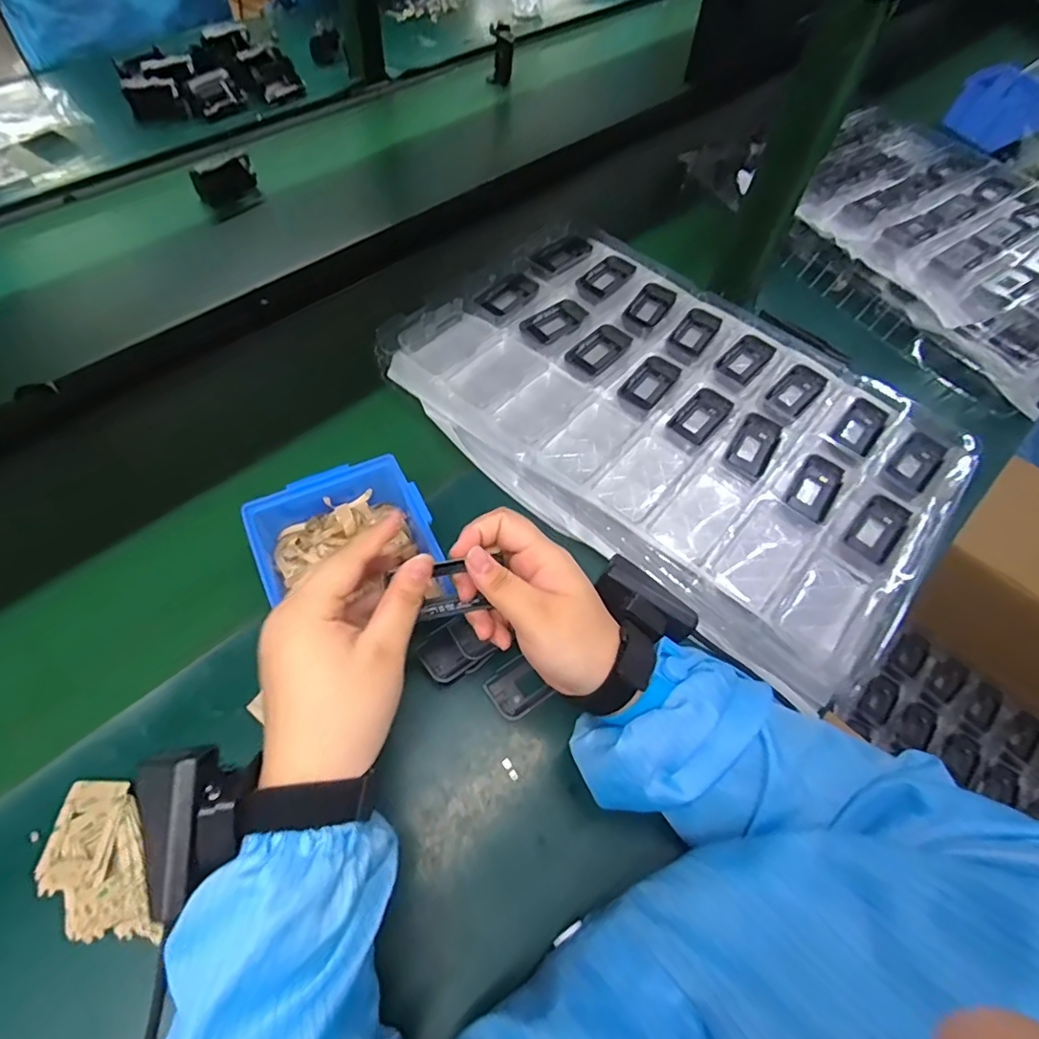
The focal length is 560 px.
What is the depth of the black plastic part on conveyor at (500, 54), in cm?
94.4
